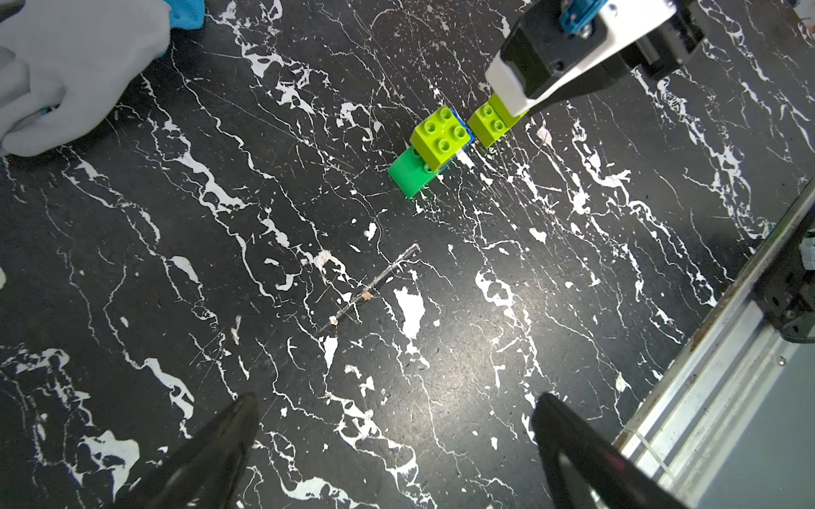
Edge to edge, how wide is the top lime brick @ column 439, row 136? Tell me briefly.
Looks like 3.7 cm.
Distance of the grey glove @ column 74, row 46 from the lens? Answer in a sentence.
I'd say 20.1 cm.
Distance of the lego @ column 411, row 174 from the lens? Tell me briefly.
Close to 24.2 cm.
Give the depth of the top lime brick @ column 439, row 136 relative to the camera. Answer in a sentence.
The top lime brick @ column 439, row 136 sits about 20.9 cm away.
